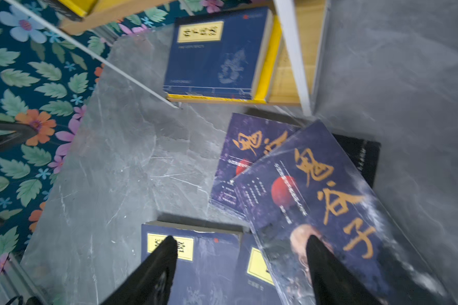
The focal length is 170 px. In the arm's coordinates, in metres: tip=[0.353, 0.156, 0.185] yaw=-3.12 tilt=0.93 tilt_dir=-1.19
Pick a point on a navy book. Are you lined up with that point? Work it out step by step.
Navy book: pixel (218, 52)
Spot straight below the gripper: (287, 229)
Error right in the picture: about -0.073 m
Error up in the picture: about 0.247 m
Picture right, in the arm's axes = (cos(yaw), sin(yaw)) = (cos(-3.12), sin(-3.12)) = (-1.000, -0.022)
Picture up, in the arm's axes = (-sin(yaw), cos(yaw)) = (0.022, -1.000)
Move = error right * picture right + error up * picture up = -0.073 * (-1.000, -0.022) + 0.247 * (0.022, -1.000) = (0.078, -0.245) m
Target = tip + move = (0.353, 0.156) + (0.078, -0.245) = (0.431, -0.089) m
Length of the move = sqrt(0.078^2 + (-0.245)^2) = 0.257 m
Lined up (within 0.02 m)? 0.257 >= 0.02, so no
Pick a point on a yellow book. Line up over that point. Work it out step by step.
Yellow book: pixel (262, 92)
Spot straight below the gripper: (287, 229)
Error right in the picture: about -0.010 m
Error up in the picture: about 0.173 m
Picture right, in the arm's axes = (cos(yaw), sin(yaw)) = (cos(-3.12), sin(-3.12)) = (-1.000, -0.022)
Picture up, in the arm's axes = (-sin(yaw), cos(yaw)) = (0.022, -1.000)
Move = error right * picture right + error up * picture up = -0.010 * (-1.000, -0.022) + 0.173 * (0.022, -1.000) = (0.014, -0.173) m
Target = tip + move = (0.353, 0.156) + (0.014, -0.173) = (0.367, -0.017) m
Length of the move = sqrt(0.014^2 + (-0.173)^2) = 0.174 m
Already lined up (within 0.02 m)? 0.174 >= 0.02, so no
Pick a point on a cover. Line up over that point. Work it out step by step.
Cover: pixel (207, 251)
Spot straight below the gripper: (287, 229)
Error right in the picture: about -0.124 m
Error up in the picture: about -0.031 m
Picture right, in the arm's axes = (cos(yaw), sin(yaw)) = (cos(-3.12), sin(-3.12)) = (-1.000, -0.022)
Picture up, in the arm's axes = (-sin(yaw), cos(yaw)) = (0.022, -1.000)
Move = error right * picture right + error up * picture up = -0.124 * (-1.000, -0.022) + (-0.031) * (0.022, -1.000) = (0.123, 0.034) m
Target = tip + move = (0.353, 0.156) + (0.123, 0.034) = (0.476, 0.190) m
Length of the move = sqrt(0.123^2 + 0.034^2) = 0.128 m
Already lined up (within 0.02 m)? 0.128 >= 0.02, so no
